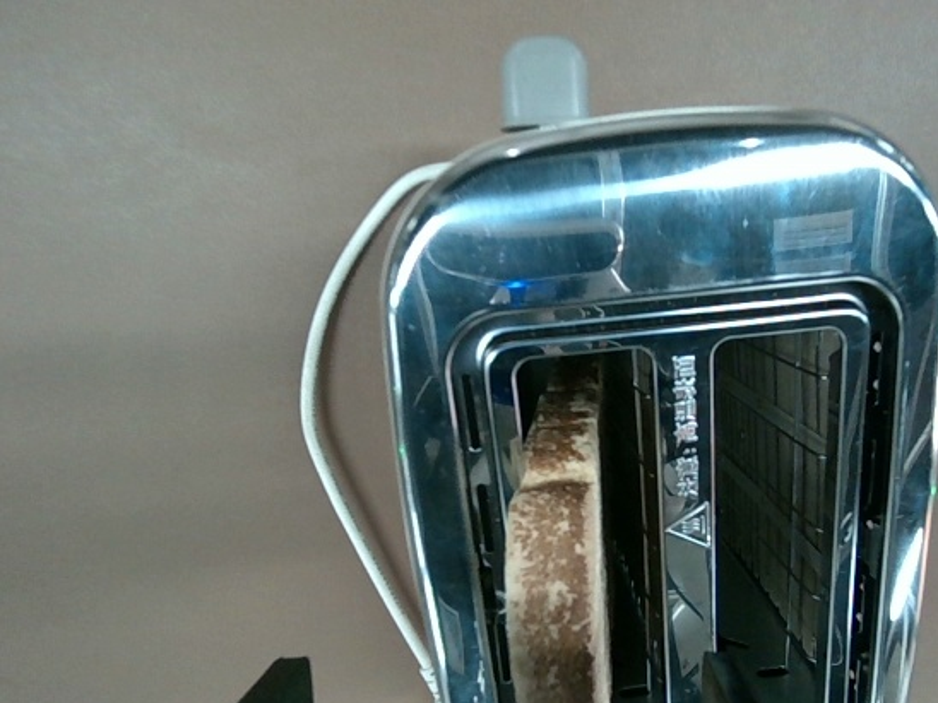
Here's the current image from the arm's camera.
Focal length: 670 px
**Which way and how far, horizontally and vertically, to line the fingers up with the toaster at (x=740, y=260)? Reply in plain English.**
Needs 6 cm right and 10 cm up to point at the toaster at (x=740, y=260).

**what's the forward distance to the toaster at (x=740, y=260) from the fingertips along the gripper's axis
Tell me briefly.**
1 cm ahead.

